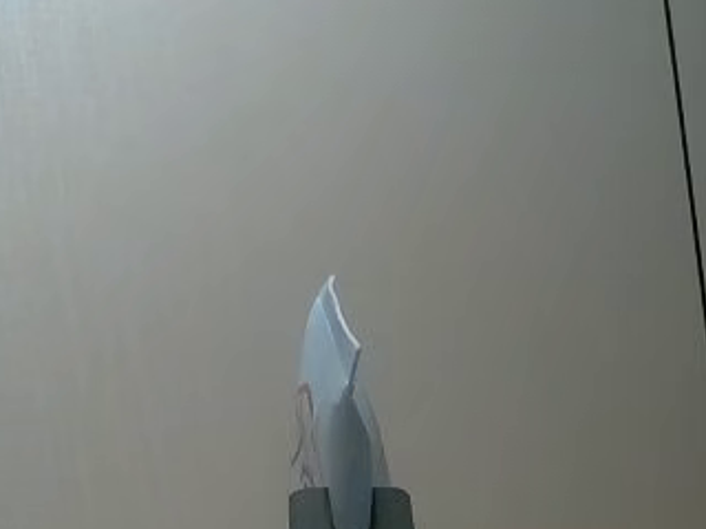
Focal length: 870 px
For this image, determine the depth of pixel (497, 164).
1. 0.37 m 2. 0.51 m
2
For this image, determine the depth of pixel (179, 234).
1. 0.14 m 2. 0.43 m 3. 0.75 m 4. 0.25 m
2
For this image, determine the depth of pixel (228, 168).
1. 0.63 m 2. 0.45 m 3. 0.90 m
2
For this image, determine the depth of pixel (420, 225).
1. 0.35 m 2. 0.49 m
2
